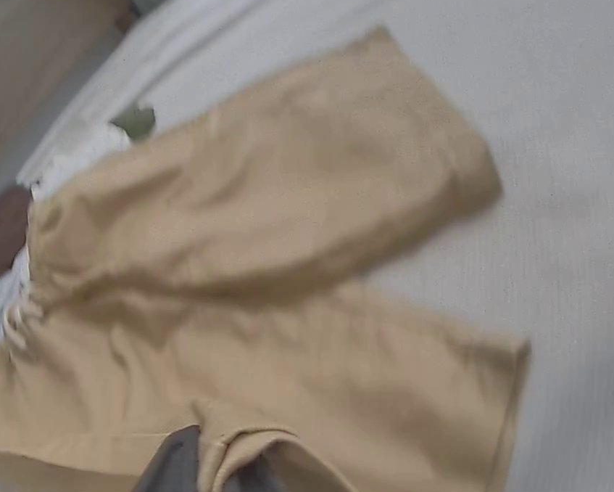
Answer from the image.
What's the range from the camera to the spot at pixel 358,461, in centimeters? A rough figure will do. 15 cm
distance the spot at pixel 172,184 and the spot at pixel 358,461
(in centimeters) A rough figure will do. 27 cm
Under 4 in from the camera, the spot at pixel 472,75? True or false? false
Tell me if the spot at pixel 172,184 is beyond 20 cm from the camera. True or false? true
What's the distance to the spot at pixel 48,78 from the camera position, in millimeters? 896 mm
